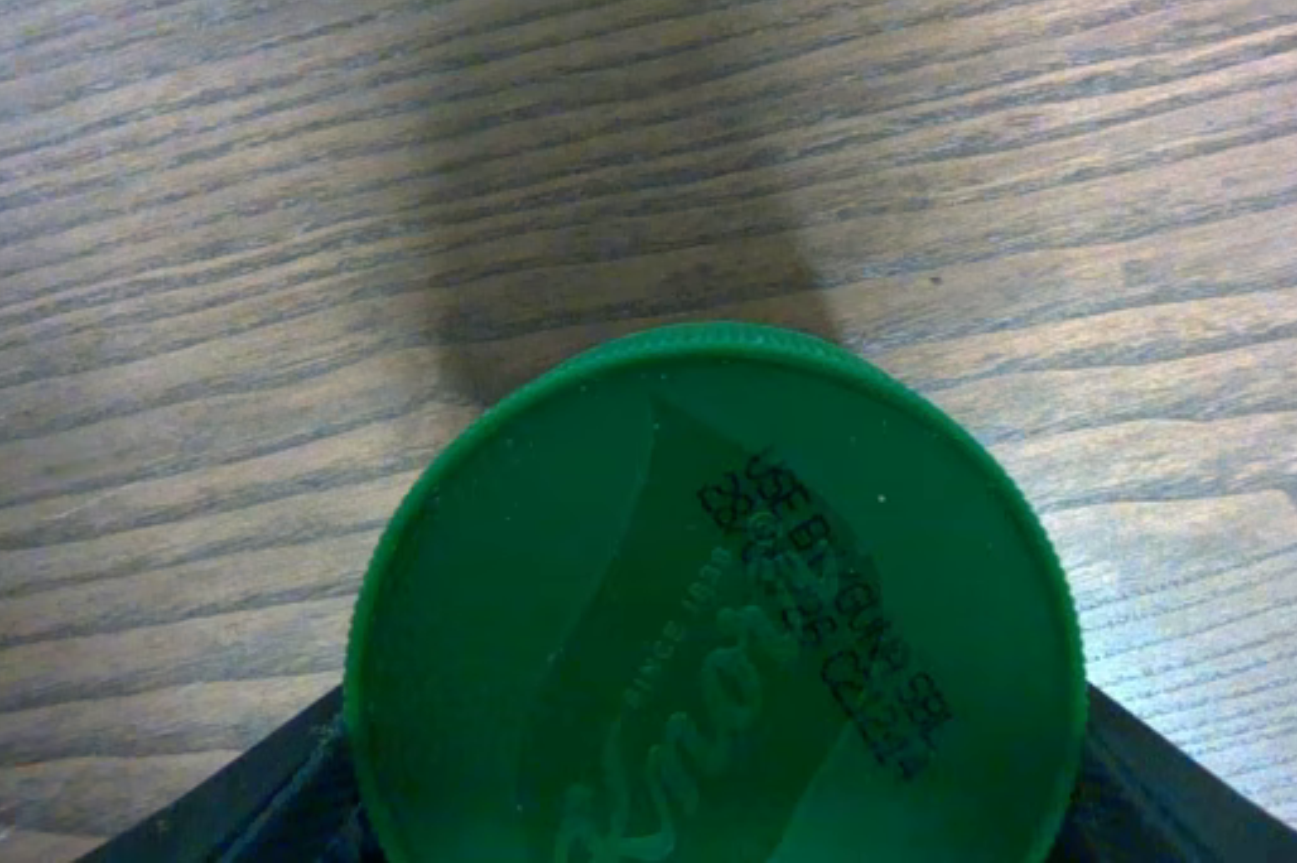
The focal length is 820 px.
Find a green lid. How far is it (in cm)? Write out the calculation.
Pixel: (715, 614)
Endpoints: (362, 592), (1066, 592)
Size in the image = 1066 - 362 = 704 px
Actual size ≈ 5.7 cm
Distance = focal length · actual size / size in the image = 820 · 5.7 / 704 = 6.6 cm
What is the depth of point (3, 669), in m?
0.134
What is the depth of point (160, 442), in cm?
13.0
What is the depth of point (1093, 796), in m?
0.065
